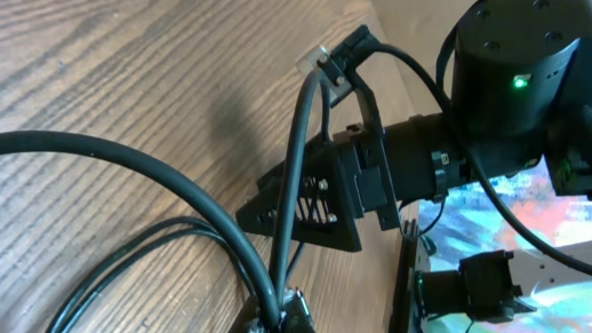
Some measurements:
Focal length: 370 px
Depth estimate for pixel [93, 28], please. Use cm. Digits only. 23.3
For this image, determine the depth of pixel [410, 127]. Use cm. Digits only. 26.8
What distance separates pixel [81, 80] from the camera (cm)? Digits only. 21.7
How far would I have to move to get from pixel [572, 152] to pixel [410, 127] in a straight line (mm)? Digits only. 96
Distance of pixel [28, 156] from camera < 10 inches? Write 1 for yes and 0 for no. 1
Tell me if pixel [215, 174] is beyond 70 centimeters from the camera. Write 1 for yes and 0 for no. 0
